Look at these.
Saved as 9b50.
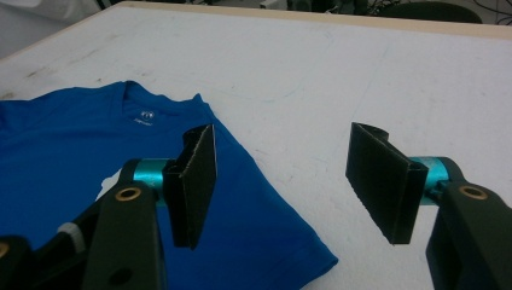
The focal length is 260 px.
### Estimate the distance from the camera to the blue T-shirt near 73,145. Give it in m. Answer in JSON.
{"result_m": 0.295}

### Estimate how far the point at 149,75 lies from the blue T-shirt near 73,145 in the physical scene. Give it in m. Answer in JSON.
{"result_m": 0.143}

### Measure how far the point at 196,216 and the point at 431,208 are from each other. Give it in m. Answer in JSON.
{"result_m": 0.172}

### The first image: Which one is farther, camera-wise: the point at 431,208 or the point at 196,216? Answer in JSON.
{"result": "point at 431,208"}

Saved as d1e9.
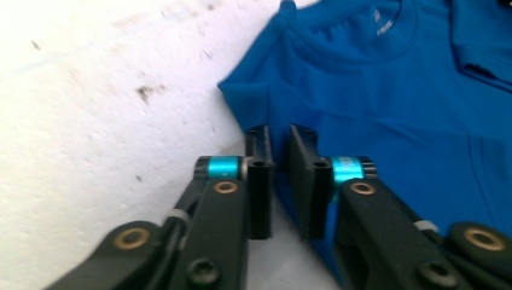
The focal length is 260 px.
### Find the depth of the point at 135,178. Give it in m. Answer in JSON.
{"result_m": 0.108}

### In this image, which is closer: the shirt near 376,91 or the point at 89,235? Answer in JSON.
{"result": "point at 89,235"}

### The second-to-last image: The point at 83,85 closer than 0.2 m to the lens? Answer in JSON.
{"result": false}

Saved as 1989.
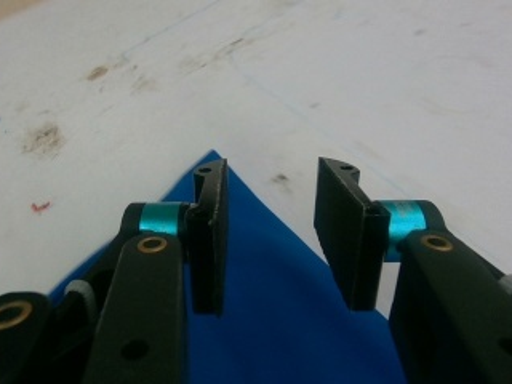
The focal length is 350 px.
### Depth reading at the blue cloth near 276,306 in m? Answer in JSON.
{"result_m": 0.149}

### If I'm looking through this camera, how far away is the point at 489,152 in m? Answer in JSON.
{"result_m": 0.188}

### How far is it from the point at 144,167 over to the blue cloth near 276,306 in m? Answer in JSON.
{"result_m": 0.109}

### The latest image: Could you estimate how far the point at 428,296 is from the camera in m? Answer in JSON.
{"result_m": 0.063}

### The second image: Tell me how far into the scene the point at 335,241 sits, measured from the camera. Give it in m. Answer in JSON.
{"result_m": 0.078}

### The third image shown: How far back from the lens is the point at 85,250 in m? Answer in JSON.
{"result_m": 0.174}

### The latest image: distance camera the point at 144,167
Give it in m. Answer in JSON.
{"result_m": 0.199}

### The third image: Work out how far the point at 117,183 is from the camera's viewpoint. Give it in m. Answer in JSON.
{"result_m": 0.195}

